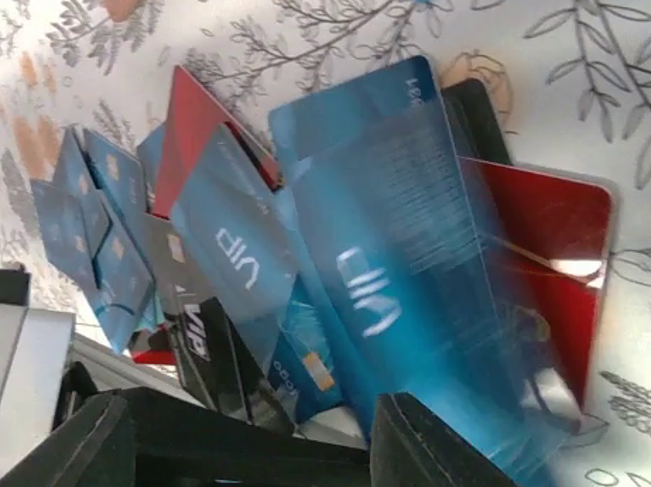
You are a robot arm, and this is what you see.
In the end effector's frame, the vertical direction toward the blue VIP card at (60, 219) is down.
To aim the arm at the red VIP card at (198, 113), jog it 0.8 in to the left and 0.7 in up.
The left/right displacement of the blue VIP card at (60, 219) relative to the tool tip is 4.4 in to the left.
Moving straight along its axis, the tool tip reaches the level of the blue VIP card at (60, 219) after 9.0 in.
